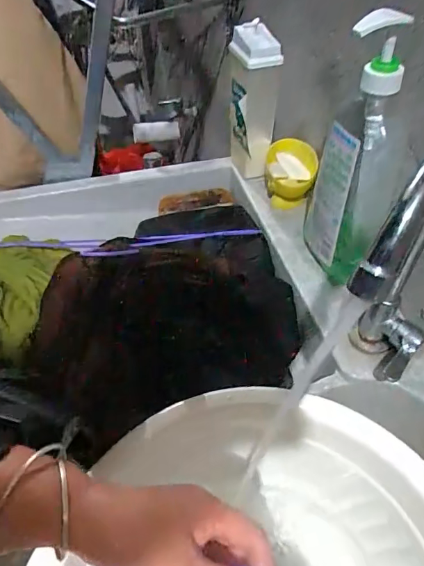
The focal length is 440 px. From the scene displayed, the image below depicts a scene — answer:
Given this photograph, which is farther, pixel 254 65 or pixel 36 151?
pixel 36 151

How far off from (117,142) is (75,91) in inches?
56.90

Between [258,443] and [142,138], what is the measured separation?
5.219ft

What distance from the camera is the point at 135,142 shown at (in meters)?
1.86

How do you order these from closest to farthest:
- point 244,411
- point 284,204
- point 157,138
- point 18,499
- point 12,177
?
point 18,499, point 244,411, point 284,204, point 12,177, point 157,138

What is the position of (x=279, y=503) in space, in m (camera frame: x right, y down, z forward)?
(0.076, 0.247, 0.496)

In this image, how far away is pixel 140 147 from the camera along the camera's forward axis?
1.85 meters

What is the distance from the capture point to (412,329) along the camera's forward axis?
0.42 metres

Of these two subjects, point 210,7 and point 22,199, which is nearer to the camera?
point 22,199

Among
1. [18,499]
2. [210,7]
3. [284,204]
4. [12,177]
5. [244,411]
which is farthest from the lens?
[210,7]

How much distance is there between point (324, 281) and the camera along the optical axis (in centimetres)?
52.5

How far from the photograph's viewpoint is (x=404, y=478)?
38.4cm

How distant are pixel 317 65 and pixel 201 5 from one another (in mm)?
524

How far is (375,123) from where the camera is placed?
1.358ft

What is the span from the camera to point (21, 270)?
20.21 inches

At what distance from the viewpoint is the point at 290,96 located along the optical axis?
0.61 meters

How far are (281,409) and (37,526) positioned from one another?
0.835 feet

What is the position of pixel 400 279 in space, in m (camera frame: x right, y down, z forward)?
(0.170, -0.003, 0.399)

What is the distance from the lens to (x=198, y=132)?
141.8cm

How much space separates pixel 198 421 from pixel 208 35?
977mm

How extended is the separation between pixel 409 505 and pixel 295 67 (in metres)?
0.52

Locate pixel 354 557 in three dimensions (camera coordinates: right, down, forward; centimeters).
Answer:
(14.4, 27.8, 44.9)

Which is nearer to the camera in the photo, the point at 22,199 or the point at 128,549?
the point at 128,549
